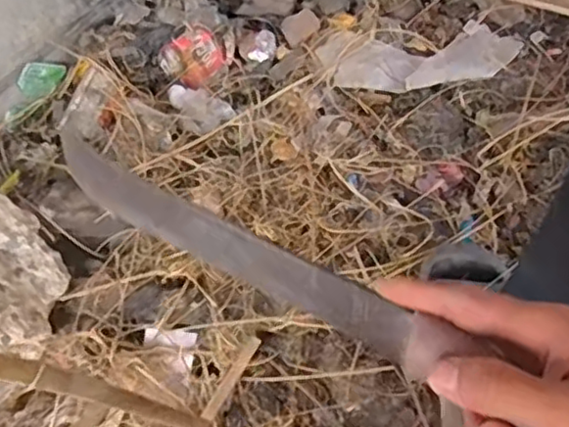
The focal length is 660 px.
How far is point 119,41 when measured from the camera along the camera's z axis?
3.387 ft

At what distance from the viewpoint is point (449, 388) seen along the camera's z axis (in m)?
0.304

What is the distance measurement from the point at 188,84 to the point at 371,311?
2.599 ft

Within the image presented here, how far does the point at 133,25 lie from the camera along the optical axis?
1.049m

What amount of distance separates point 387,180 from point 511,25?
32.7cm

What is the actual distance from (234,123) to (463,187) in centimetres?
34.3

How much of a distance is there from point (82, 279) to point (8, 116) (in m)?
0.315

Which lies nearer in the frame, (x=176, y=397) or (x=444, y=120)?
(x=176, y=397)

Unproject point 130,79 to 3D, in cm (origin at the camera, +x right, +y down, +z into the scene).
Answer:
(-23.5, -20.7, 104.1)

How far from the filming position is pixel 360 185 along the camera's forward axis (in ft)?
3.000

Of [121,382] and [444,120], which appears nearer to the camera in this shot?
[121,382]

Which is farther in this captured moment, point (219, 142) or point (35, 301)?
point (219, 142)

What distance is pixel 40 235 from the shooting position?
0.888m

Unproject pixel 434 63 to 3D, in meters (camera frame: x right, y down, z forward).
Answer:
(0.226, -0.226, 0.981)

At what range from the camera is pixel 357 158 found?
3.052 feet

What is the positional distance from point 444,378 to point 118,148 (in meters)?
0.759

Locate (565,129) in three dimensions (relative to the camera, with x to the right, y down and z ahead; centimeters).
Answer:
(38.3, -11.4, 88.1)

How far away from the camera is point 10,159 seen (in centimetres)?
99.6

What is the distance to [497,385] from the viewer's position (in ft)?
0.941

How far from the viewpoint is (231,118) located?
989 mm

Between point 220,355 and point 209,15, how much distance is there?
556 mm
